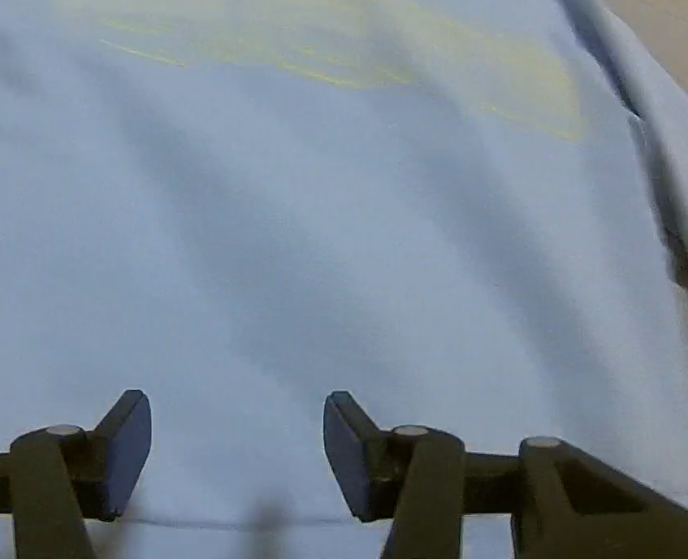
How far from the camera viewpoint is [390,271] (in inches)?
10.65

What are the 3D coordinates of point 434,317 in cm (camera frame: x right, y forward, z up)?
(4.1, 27.0, -1.7)

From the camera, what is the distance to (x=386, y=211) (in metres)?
0.284

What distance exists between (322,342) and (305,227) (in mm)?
52

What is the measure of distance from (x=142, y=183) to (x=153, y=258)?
1.43 inches

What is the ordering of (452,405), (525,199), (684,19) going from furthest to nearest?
1. (684,19)
2. (525,199)
3. (452,405)

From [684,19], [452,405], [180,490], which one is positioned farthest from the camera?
[684,19]

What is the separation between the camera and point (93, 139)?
0.804 ft

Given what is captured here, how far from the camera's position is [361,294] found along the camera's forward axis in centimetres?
26.0

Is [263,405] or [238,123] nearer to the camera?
[263,405]

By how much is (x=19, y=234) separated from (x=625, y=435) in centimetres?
30.1

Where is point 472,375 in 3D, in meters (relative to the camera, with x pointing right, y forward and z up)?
(0.058, 0.265, -0.043)

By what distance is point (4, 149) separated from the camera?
226 millimetres

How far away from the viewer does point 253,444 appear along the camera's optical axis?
8.56 inches

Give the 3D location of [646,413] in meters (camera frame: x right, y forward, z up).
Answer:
(0.166, 0.292, -0.072)

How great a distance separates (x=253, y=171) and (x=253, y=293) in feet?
0.193

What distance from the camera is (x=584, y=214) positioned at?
33.4cm

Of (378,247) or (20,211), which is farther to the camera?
(378,247)

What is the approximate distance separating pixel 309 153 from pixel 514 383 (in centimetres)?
14.5

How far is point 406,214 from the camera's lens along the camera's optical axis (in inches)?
11.35

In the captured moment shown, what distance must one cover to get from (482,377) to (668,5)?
17.22 inches

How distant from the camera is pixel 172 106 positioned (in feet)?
0.875
